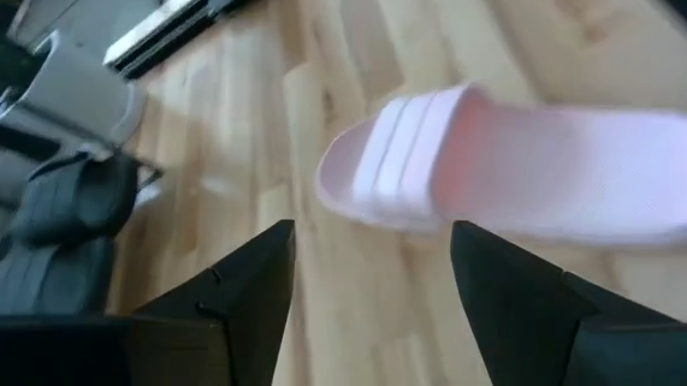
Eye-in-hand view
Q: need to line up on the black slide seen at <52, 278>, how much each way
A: left: 28.8 centimetres / down: 16.3 centimetres
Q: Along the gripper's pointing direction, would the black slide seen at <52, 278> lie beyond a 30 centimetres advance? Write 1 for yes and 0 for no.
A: 0
